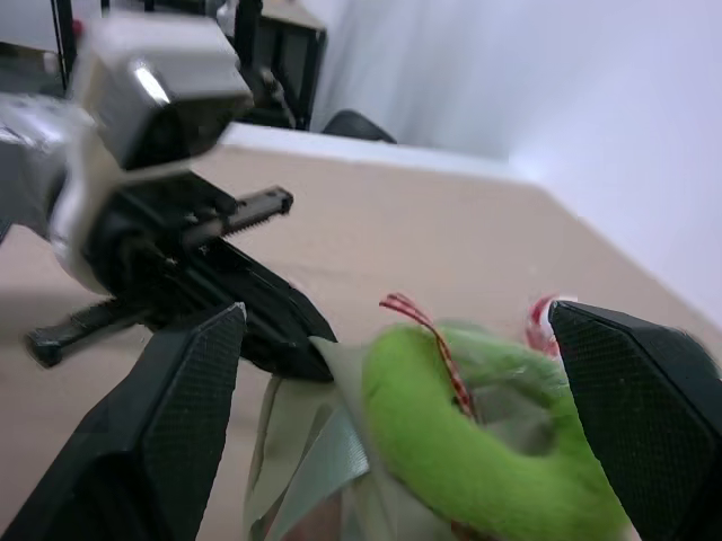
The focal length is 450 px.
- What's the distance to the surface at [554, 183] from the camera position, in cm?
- approximately 79.9 centimetres
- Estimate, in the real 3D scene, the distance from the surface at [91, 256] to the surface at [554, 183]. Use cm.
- approximately 79.6 centimetres
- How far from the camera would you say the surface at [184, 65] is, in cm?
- approximately 13.3 centimetres
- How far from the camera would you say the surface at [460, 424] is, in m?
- approximately 0.111 metres
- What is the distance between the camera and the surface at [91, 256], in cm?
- approximately 16.5 centimetres
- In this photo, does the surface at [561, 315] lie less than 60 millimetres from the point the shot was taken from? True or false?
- false
